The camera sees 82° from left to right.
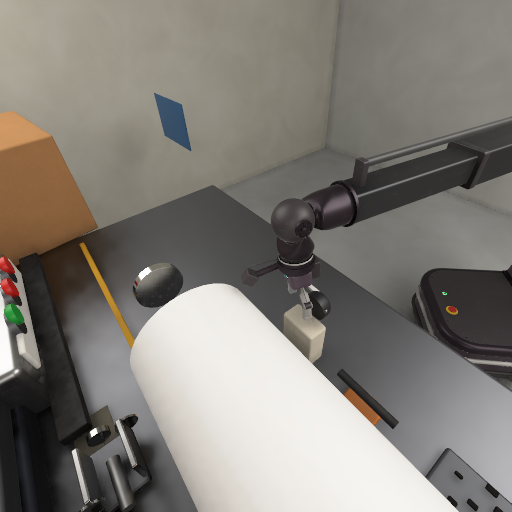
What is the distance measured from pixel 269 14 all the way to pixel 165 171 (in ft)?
4.700

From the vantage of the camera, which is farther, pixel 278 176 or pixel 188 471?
pixel 278 176

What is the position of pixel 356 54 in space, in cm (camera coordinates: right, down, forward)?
(90.2, -180.8, 265.0)

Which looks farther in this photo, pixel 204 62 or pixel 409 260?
pixel 204 62

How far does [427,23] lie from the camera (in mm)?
2140

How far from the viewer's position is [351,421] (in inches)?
13.76

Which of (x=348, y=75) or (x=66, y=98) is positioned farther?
(x=348, y=75)

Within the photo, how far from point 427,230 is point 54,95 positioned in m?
2.596

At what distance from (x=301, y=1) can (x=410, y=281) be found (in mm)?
2324

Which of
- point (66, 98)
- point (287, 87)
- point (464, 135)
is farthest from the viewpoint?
point (287, 87)

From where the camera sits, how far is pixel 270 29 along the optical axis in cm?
231.4

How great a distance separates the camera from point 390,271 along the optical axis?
6.208 ft

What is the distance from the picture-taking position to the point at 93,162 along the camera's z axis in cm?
202.9

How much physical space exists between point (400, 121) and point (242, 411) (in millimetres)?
2935

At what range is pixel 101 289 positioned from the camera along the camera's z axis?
32.75 inches

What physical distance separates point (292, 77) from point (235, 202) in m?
2.110

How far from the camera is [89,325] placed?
2.431ft

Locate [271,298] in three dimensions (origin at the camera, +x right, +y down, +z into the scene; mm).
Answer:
(41, 111, 774)

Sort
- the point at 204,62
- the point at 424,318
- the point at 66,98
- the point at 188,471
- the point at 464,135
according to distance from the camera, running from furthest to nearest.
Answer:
1. the point at 204,62
2. the point at 66,98
3. the point at 424,318
4. the point at 464,135
5. the point at 188,471

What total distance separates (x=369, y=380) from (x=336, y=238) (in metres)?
1.656

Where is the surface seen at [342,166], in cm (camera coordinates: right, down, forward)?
(88.7, -91.8, 303.0)

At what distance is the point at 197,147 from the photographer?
8.017ft

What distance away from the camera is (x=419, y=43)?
7.326ft
